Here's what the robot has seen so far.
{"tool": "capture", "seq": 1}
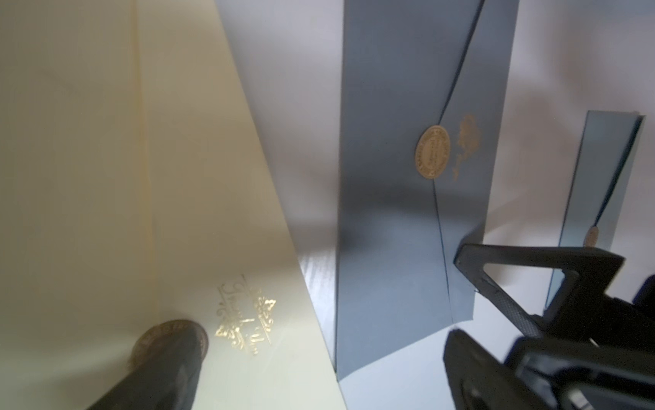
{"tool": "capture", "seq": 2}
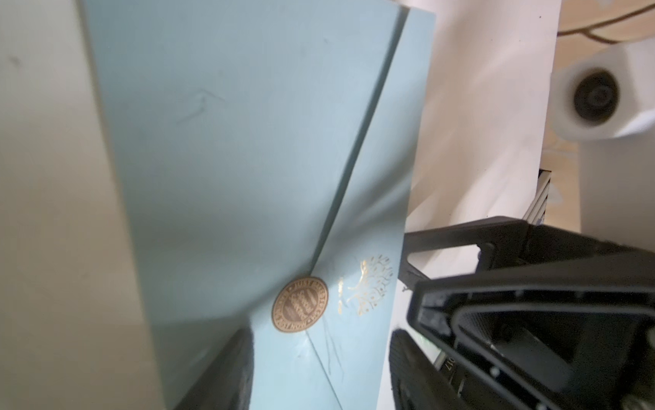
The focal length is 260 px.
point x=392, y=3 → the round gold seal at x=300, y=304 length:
0.12 meters
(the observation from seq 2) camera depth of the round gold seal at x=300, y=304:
0.11 meters
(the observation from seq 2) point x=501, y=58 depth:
0.18 meters
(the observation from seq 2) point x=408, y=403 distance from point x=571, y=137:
0.14 meters
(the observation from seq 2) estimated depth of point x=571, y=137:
0.13 meters
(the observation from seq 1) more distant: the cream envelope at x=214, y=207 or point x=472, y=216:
point x=472, y=216
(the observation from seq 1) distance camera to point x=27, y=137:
0.07 meters
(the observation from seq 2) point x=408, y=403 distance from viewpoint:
0.08 meters
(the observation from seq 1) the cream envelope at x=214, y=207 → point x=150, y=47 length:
0.05 meters
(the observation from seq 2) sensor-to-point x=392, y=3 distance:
0.10 meters
